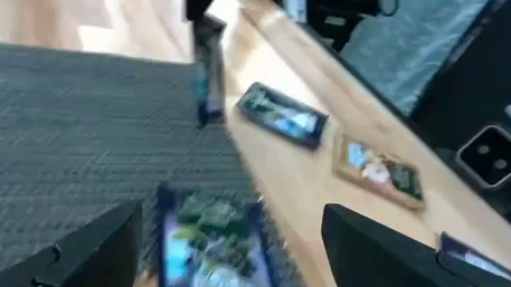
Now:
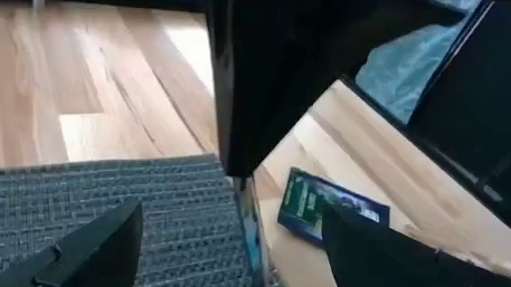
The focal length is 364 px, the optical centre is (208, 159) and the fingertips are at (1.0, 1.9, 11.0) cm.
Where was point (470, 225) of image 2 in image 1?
[394, 138]
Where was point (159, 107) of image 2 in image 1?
[155, 32]
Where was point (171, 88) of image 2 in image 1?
[168, 24]
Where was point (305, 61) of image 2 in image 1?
out of view
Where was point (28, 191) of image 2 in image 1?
[53, 62]
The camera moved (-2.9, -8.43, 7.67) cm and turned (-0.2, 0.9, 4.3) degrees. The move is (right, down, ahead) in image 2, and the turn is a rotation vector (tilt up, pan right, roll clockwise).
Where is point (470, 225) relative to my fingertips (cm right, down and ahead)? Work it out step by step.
Same point in image 1: (394, 138)
Lens distortion: small
With the camera's turn undone = (394, 138) rotated by (0.2, -0.9, -4.3) degrees = (385, 123)
Shift in y = 123 - 225 = -102 px
Pixels from centre = 123 - 159 = -36 px
Depth = (focal length * move down - pixels from centre * move ahead) / shift = (364 * (-8.43) - (-36) * 7.67) / (-102) = (-3068.52 - (-276.12)) / (-102) = -2792.4 / (-102) = 27.4 cm
Right of the camera ~ 20.0 cm
Down from the camera ~ 5.0 cm
From the fingertips = (right, down, depth) - fingertips = (20.0, 5.0, 27.4) - (1.0, 1.9, 11.0) = (19.0, 3.1, 16.4) cm
Between the fingers? no
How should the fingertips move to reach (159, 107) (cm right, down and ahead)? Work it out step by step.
Same point in image 1: (155, 32)
Lens distortion: small
With the camera's turn undone = (155, 32) rotated by (0.2, -0.9, -4.3) degrees = (140, 35)
Shift in y = 35 - 107 = -72 px
Pixels from centre = 35 - 159 = -124 px
Depth = (focal length * move down - pixels from centre * move ahead) / shift = (364 * (-8.43) - (-124) * 7.67) / (-72) = (-3068.52 - (-951.08)) / (-72) = -2117.44 / (-72) = 29.4 cm
Right of the camera = (x - centre x) * depth / focal length = (159 - 208) * 29.4 / 364 = -4.0 cm
Down from the camera = (y - centre y) * depth / focal length = (107 - 159) * 29.4 / 364 = -4.2 cm
From the fingertips = (right, down, depth) - fingertips = (-4.0, -4.2, 29.4) - (1.0, 1.9, 11.0) = (-5.0, -6.1, 18.4) cm
Between the fingers? no
